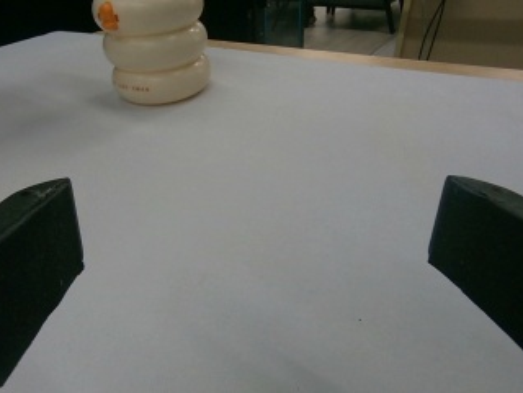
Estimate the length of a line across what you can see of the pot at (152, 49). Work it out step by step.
Physical size: about 9.3 cm
Edge pixels: (105, 52), (205, 52)
Size in the image = 205 - 105 = 100 px
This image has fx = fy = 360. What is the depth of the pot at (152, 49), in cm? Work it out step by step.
Distance from the camera = focal length * physical size / size in the image = 360 * 9.3 / 100 = 33.5 cm
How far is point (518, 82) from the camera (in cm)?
31.9
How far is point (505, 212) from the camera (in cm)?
7.2
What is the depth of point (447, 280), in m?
0.160
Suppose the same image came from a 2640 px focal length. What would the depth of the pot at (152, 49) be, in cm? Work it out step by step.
Distance from the camera = focal length * physical size / size in the image = 2640 * 9.3 / 100 = 245.5 cm
